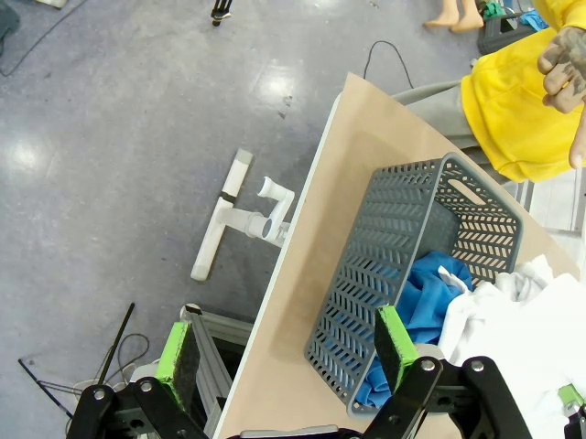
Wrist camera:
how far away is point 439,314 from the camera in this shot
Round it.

31 cm

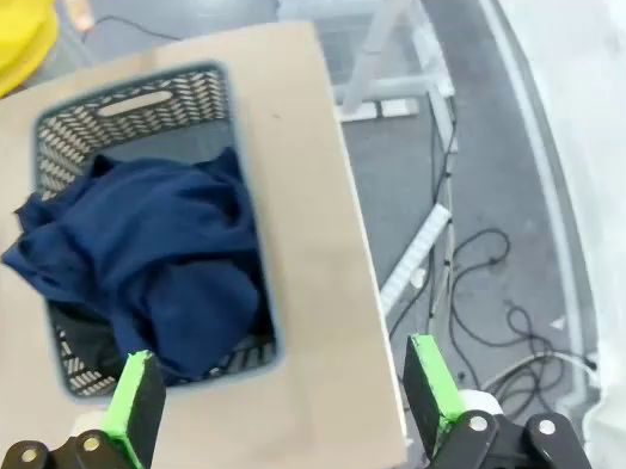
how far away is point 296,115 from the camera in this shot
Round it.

53 cm

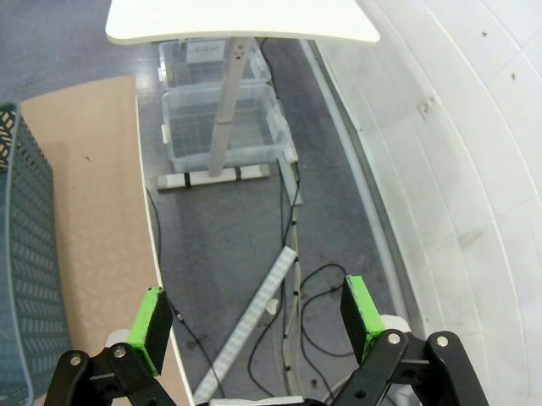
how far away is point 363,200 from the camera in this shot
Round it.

147 cm

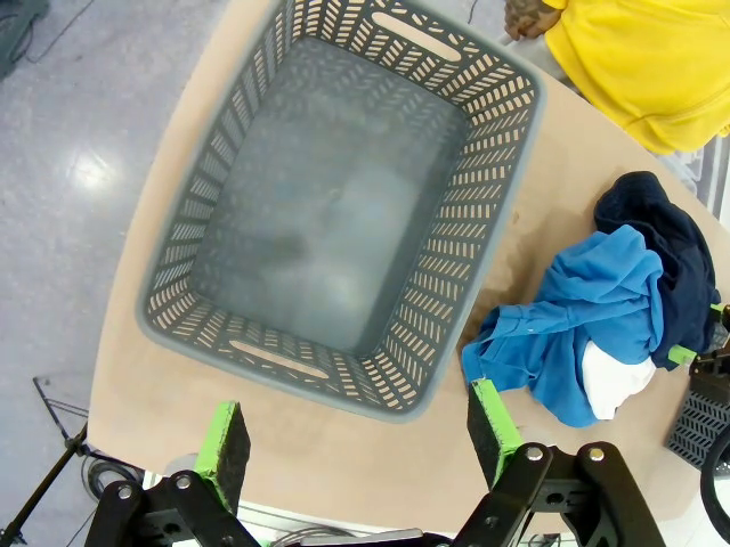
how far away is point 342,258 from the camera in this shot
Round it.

40 cm

